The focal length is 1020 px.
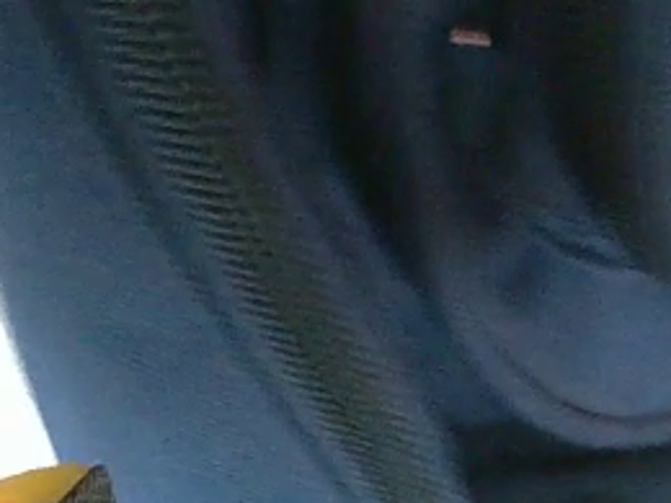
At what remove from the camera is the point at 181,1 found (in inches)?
3.48

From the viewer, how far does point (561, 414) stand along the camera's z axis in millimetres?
139

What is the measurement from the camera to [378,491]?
11.5 centimetres

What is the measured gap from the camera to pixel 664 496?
0.159 m

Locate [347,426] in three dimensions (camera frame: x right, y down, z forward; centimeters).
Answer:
(0.1, 1.8, 11.0)

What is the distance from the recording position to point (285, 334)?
0.343 ft

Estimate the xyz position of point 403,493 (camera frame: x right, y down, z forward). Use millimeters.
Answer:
(8, 26, 115)

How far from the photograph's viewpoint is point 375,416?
0.356ft

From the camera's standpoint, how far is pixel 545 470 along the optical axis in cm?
14.9

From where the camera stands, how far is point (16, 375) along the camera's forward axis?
160 millimetres

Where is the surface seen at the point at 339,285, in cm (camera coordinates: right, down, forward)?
(0.1, 0.3, 10.3)

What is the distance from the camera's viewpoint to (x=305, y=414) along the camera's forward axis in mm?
111

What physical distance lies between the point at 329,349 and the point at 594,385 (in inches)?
2.08
